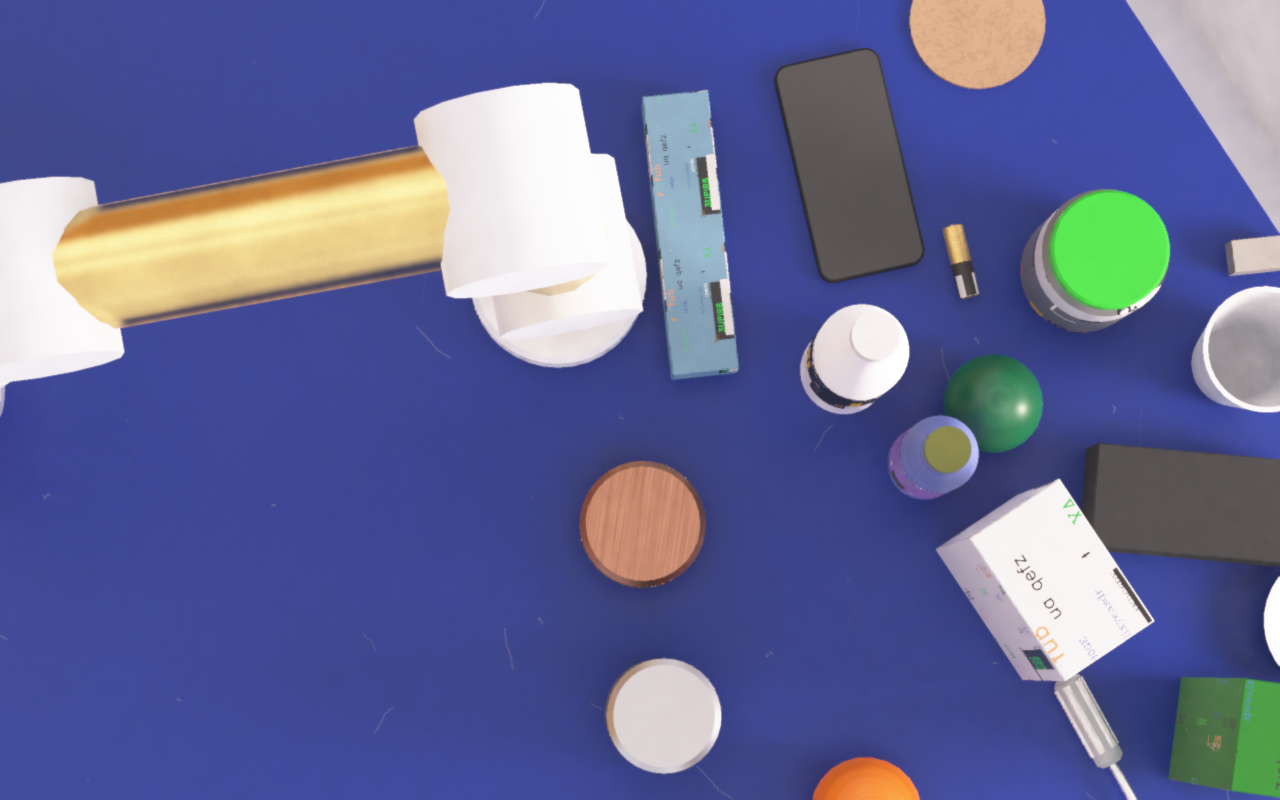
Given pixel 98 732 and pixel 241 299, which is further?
pixel 98 732

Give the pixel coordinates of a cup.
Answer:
[1242,352]

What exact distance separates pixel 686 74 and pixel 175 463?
442 millimetres

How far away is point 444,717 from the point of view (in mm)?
2150

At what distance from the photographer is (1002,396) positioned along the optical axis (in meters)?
2.110

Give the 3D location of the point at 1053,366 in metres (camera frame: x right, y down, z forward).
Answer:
(0.285, -0.023, 2.180)

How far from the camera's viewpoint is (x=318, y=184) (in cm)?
172.9

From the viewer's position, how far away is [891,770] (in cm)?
210.4

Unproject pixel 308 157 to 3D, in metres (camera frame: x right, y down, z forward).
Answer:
(-0.229, -0.167, 2.180)

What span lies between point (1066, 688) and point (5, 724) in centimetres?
71.9

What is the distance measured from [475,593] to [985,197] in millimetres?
445

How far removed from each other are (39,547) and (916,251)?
63.3cm

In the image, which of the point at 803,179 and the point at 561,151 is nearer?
the point at 561,151

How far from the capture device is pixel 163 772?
2.143 meters

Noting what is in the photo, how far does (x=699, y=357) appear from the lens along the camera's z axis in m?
2.138

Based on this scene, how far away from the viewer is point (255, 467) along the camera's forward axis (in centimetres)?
216.2

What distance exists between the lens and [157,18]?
218.6cm
